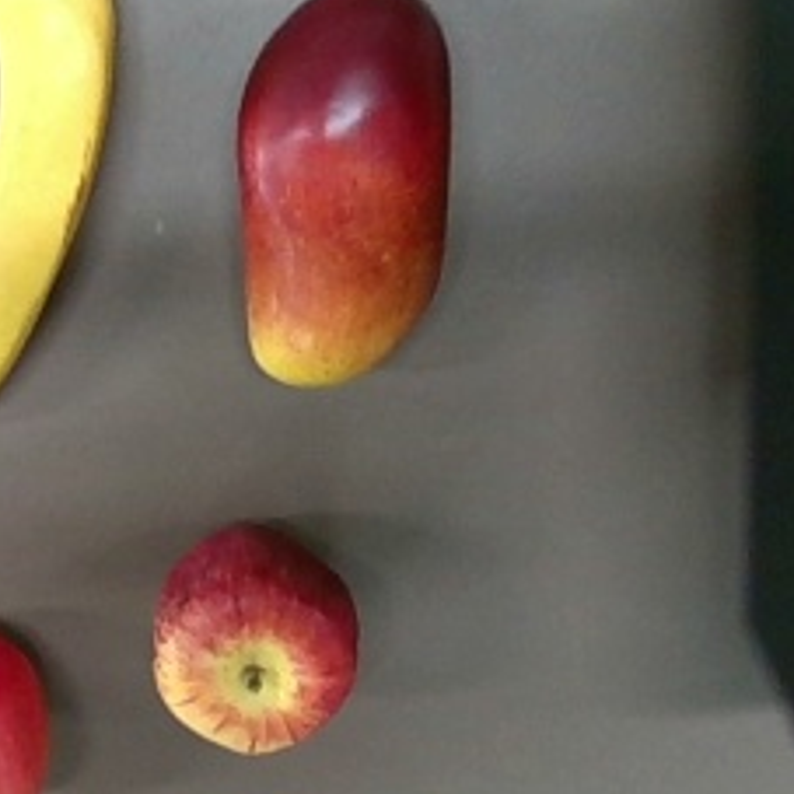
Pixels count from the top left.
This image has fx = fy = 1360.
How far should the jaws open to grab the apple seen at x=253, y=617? ~7.1cm
